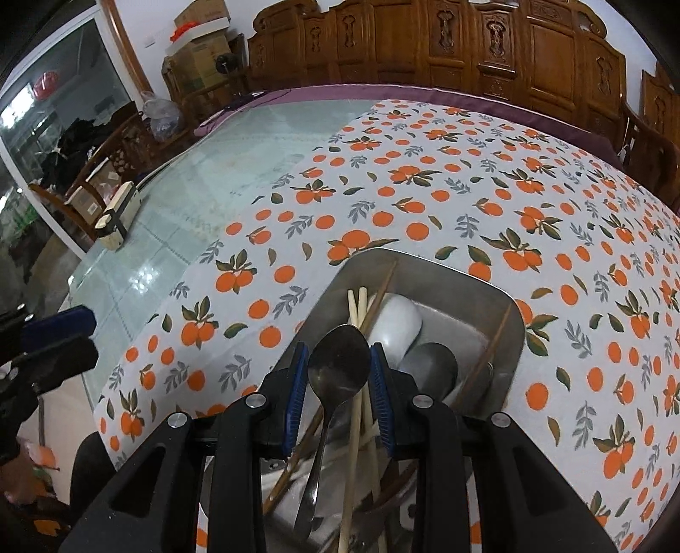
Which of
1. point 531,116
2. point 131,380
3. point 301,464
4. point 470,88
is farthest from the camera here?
point 470,88

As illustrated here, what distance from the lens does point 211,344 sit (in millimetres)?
220

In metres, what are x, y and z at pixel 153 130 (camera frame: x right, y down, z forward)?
(-1.201, -1.016, 1.149)

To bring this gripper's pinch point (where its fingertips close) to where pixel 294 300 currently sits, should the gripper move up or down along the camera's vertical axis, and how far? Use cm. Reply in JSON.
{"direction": "up", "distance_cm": 2.5}

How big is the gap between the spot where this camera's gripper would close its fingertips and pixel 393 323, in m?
0.055

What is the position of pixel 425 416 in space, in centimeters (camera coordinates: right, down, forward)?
(2.7, 4.0, 7.1)

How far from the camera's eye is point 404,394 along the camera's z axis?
0.277 feet

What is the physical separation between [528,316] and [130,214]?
69.9cm

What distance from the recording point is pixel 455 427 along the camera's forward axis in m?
0.065

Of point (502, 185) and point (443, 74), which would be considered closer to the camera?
point (502, 185)

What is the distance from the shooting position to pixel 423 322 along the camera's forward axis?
0.186 metres

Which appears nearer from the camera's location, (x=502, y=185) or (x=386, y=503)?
(x=386, y=503)

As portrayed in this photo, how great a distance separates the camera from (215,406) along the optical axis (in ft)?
0.611

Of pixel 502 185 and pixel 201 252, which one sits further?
pixel 201 252

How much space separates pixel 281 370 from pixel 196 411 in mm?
154

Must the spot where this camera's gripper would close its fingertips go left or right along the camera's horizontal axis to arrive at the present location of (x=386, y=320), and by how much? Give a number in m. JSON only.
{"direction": "right", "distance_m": 0.031}

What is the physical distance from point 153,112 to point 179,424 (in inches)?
76.08

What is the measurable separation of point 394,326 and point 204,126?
1543 mm

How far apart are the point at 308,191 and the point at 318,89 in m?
1.148

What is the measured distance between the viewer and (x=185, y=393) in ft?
0.644

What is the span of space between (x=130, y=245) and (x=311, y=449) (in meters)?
0.495

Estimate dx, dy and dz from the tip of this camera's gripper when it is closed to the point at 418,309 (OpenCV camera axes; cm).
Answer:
(5.9, -2.0, 6.1)

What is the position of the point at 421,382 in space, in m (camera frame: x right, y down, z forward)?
(0.053, 0.061, 0.155)

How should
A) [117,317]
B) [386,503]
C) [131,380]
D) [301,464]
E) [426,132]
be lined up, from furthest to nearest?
[426,132] → [117,317] → [131,380] → [301,464] → [386,503]

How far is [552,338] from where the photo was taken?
0.156 metres

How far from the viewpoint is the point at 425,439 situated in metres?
0.064

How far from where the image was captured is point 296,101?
3.224 ft
